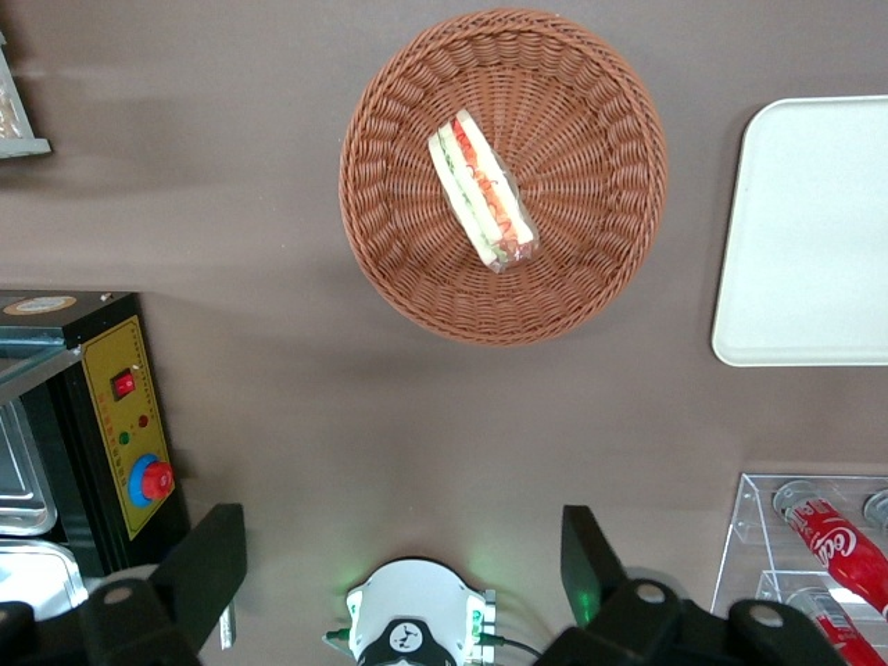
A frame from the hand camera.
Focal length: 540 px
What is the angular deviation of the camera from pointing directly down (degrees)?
21
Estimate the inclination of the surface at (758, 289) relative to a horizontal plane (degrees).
0
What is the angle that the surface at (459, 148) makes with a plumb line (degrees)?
47
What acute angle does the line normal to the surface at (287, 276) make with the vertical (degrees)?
0
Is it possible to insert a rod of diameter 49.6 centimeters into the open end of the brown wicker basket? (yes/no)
No.
